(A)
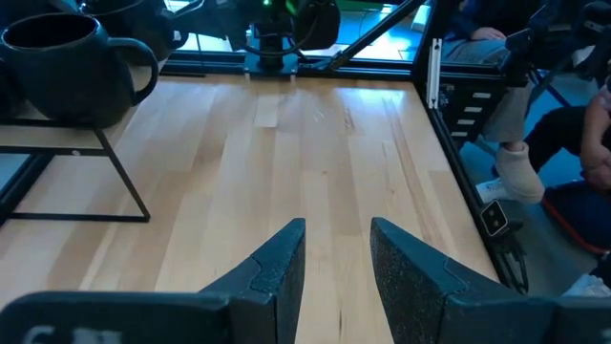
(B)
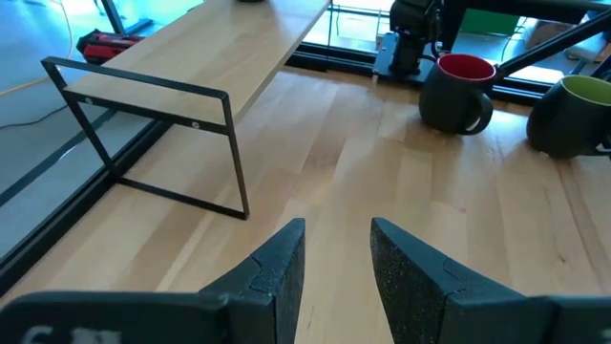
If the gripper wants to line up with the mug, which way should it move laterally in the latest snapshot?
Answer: Right
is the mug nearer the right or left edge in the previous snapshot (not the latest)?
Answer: Left
